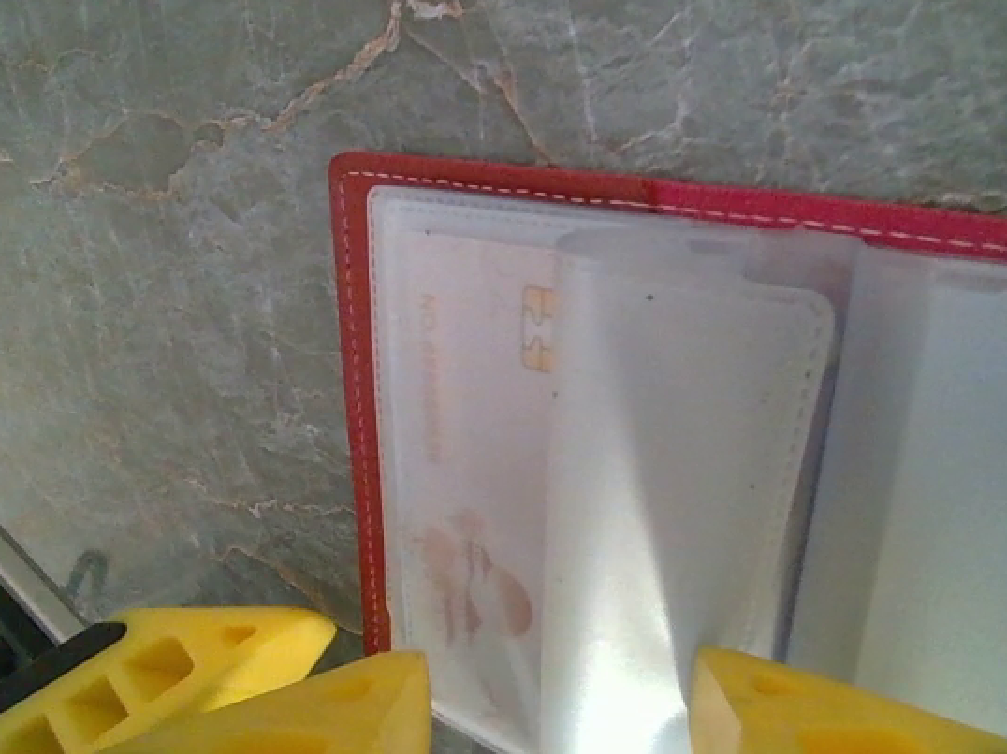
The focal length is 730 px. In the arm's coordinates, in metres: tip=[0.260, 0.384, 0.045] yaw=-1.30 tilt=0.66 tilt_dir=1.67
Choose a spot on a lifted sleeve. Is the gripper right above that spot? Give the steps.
Lifted sleeve: pixel (624, 582)
Where the gripper would land: (599, 646)
Gap right in the picture ~ 0.002 m
Gap up in the picture ~ 0.011 m
Picture right, in the arm's axes = (cos(yaw), sin(yaw)) = (cos(-1.30), sin(-1.30)) = (0.267, -0.964)
Picture up, in the arm's axes = (-sin(yaw), cos(yaw)) = (0.964, 0.267)
Move = gap right * picture right + gap up * picture up = 0.002 * (0.267, -0.964) + 0.011 * (0.964, 0.267) = (0.011, 0.001) m
New position = tip + move = (0.260, 0.384) + (0.011, 0.001) = (0.271, 0.385) m
Length of the move = sqrt(0.011**2 + 0.001**2) = 0.011 m
Lined up (within 0.02 m)? 0.011 < 0.02, so yes
